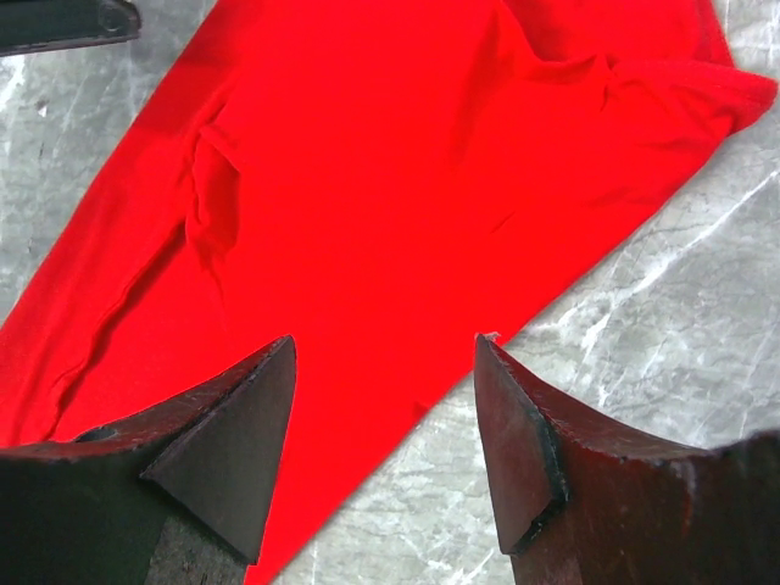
Question: Hey, is the hand aimed at the cloth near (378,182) to within about 3.7 cm? Return a boolean.
Answer: False

Question: Estimate the camera's range to the cloth. I need it in centimeters. No need to be exact. Just the number.
Answer: 28

